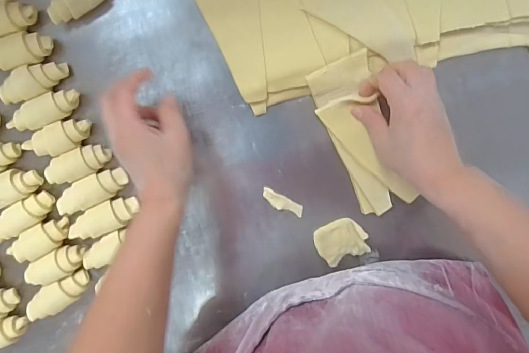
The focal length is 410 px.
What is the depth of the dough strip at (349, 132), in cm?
45.7
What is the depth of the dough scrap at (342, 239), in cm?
48.4
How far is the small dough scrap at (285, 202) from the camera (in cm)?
48.1
